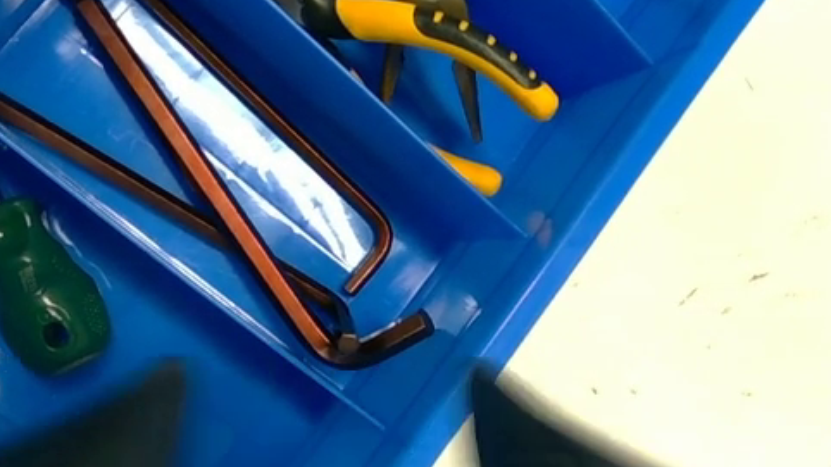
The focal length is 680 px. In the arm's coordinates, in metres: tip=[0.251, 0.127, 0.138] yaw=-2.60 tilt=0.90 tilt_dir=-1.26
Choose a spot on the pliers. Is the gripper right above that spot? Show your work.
Pliers: pixel (426, 16)
Where the gripper would land: (265, 341)
Error right in the image ≈ 0.051 m
Error up in the image ≈ 0.110 m
Image right, in the arm's axes = (cos(yaw), sin(yaw)) = (cos(-2.60), sin(-2.60)) = (-0.857, -0.516)
Image up, in the arm's axes = (-sin(yaw), cos(yaw)) = (0.516, -0.857)
Move = error right × image right + error up × image up = 0.051 × (-0.857, -0.516) + 0.110 × (0.516, -0.857) = (0.013, -0.121) m
Goal = tip + move = (0.251, 0.127) + (0.013, -0.121) = (0.264, 0.006) m
Length of the move = √(0.013² + (-0.121)²) = 0.122 m
Lined up (within 0.02 m)? 0.122 ≥ 0.02, so no
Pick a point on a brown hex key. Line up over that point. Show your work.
Brown hex key: pixel (342, 348)
Where the gripper would land: (265, 341)
Error right in the image ≈ 0.029 m
Error up in the image ≈ -0.004 m
Image right, in the arm's axes = (cos(yaw), sin(yaw)) = (cos(-2.60), sin(-2.60)) = (-0.857, -0.516)
Image up, in the arm's axes = (-sin(yaw), cos(yaw)) = (0.516, -0.857)
Move = error right × image right + error up × image up = 0.029 × (-0.857, -0.516) + (-0.004) × (0.516, -0.857) = (-0.027, -0.012) m
Goal = tip + move = (0.251, 0.127) + (-0.027, -0.012) = (0.224, 0.115) m
Length of the move = √((-0.027)² + (-0.012)²) = 0.030 m
Already lined up (within 0.02 m)? 0.030 ≥ 0.02, so no
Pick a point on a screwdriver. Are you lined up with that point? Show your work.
Screwdriver: pixel (50, 309)
Where the gripper would land: (265, 341)
Error right in the image ≈ -0.068 m
Error up in the image ≈ 0.011 m
Image right, in the arm's axes = (cos(yaw), sin(yaw)) = (cos(-2.60), sin(-2.60)) = (-0.857, -0.516)
Image up, in the arm's axes = (-sin(yaw), cos(yaw)) = (0.516, -0.857)
Move = error right × image right + error up × image up = -0.068 × (-0.857, -0.516) + 0.011 × (0.516, -0.857) = (0.064, 0.026) m
Goal = tip + move = (0.251, 0.127) + (0.064, 0.026) = (0.315, 0.153) m
Length of the move = √(0.064² + 0.026²) = 0.069 m
Lined up (within 0.02 m)? 0.069 ≥ 0.02, so no
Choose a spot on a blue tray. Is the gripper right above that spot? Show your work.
Blue tray: pixel (307, 452)
Where the gripper would land: (265, 341)
Error right in the image ≈ 0.020 m
Error up in the image ≈ -0.045 m
Image right, in the arm's axes = (cos(yaw), sin(yaw)) = (cos(-2.60), sin(-2.60)) = (-0.857, -0.516)
Image up, in the arm's axes = (-sin(yaw), cos(yaw)) = (0.516, -0.857)
Move = error right × image right + error up × image up = 0.020 × (-0.857, -0.516) + (-0.045) × (0.516, -0.857) = (-0.040, 0.028) m
Goal = tip + move = (0.251, 0.127) + (-0.040, 0.028) = (0.211, 0.155) m
Length of the move = √((-0.040)² + 0.028²) = 0.049 m
Lined up (within 0.02 m)? 0.049 ≥ 0.02, so no
